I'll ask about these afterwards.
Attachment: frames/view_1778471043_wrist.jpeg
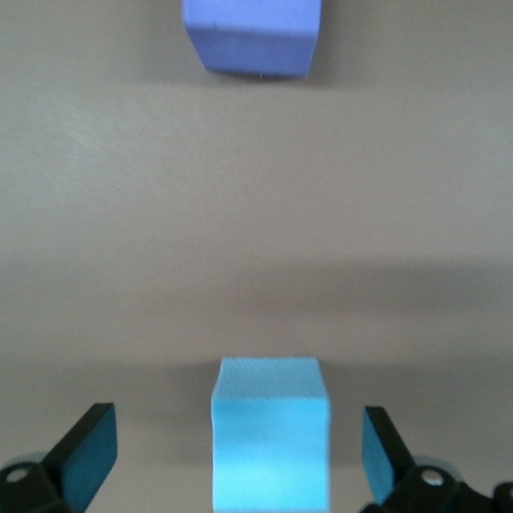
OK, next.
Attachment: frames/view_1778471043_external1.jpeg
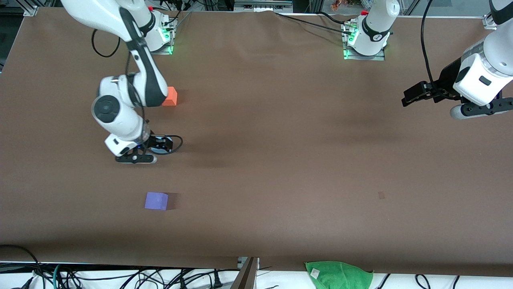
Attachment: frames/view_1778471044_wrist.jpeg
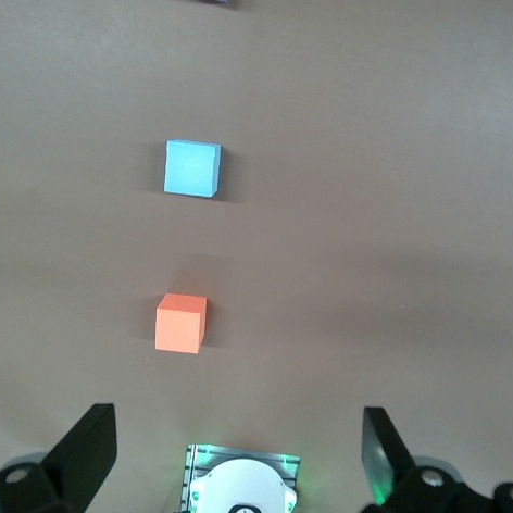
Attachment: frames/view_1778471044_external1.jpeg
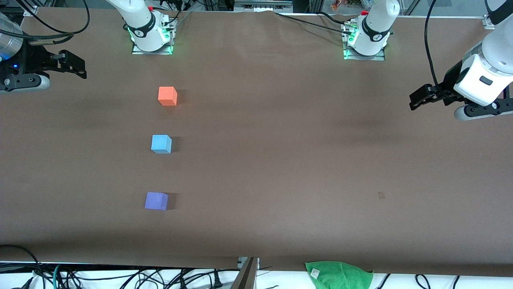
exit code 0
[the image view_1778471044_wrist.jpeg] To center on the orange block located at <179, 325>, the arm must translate left.
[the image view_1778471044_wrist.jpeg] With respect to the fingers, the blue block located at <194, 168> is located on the left.
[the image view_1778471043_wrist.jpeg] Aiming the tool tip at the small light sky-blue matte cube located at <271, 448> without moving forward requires 11 millimetres right and 38 millimetres down.
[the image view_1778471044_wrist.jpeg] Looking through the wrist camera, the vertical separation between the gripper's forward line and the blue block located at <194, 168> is 133 millimetres up.
